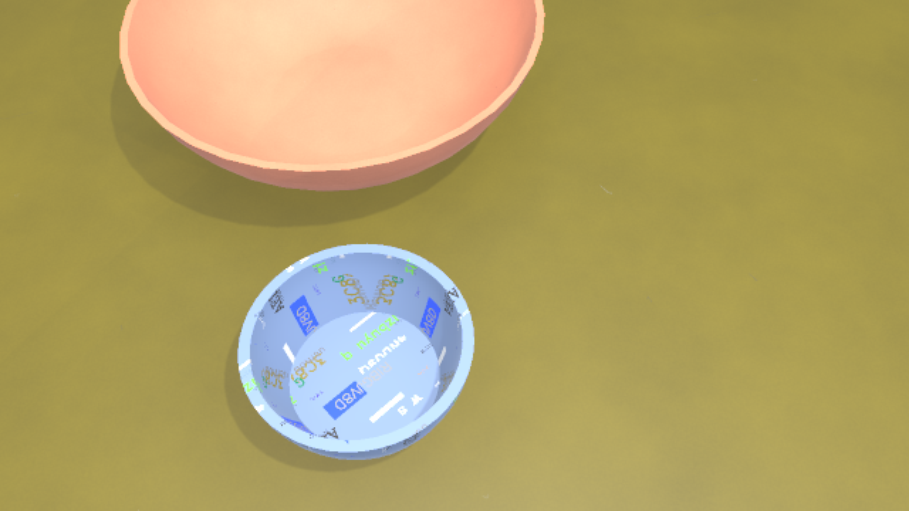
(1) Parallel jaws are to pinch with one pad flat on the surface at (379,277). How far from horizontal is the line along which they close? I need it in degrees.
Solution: 16 degrees
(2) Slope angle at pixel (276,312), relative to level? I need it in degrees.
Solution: 77 degrees
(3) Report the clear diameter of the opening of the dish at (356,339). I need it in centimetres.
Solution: 6.8 cm
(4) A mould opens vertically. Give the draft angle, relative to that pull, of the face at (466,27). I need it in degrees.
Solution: 47 degrees
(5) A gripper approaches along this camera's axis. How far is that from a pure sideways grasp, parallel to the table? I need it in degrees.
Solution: 55 degrees
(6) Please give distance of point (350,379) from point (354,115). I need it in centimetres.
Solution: 12.5 cm
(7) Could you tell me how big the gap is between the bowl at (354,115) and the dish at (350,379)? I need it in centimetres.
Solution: 2.2 cm
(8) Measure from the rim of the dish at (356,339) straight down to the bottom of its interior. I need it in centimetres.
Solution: 2.7 cm
